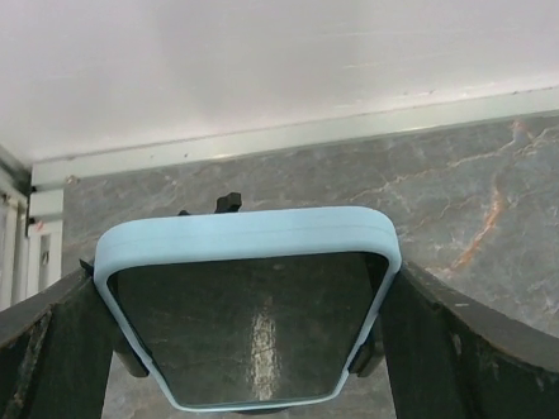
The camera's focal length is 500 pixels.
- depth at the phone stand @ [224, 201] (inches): 14.8
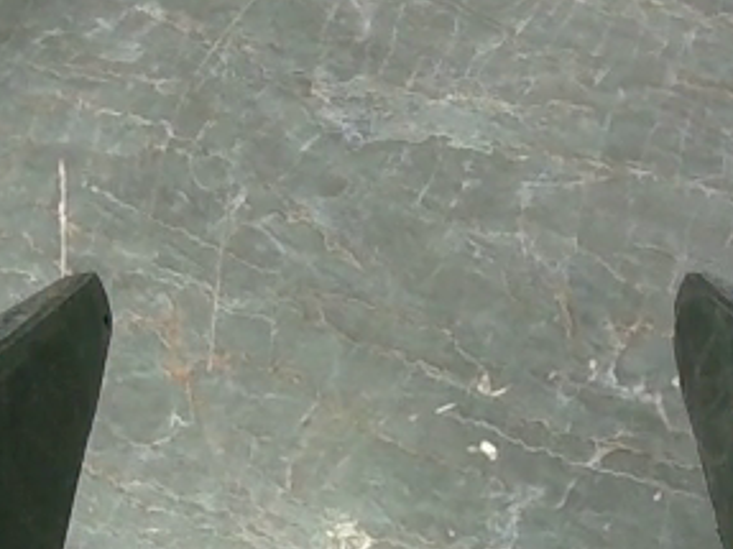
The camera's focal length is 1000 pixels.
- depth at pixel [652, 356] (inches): 15.0
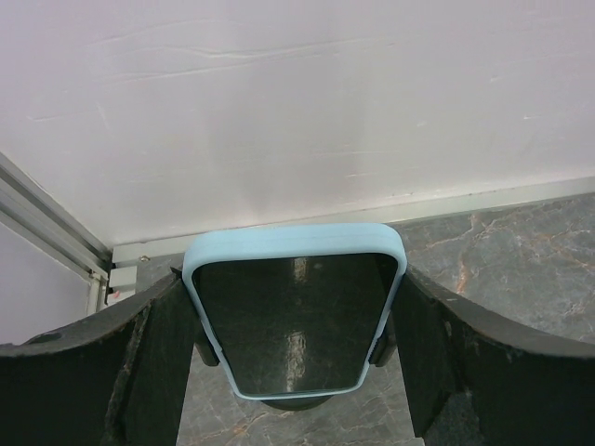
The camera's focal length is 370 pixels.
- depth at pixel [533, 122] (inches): 13.6
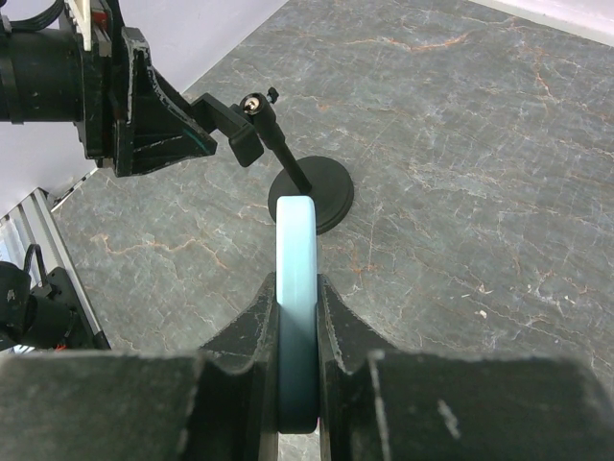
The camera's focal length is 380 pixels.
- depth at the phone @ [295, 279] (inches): 4.3
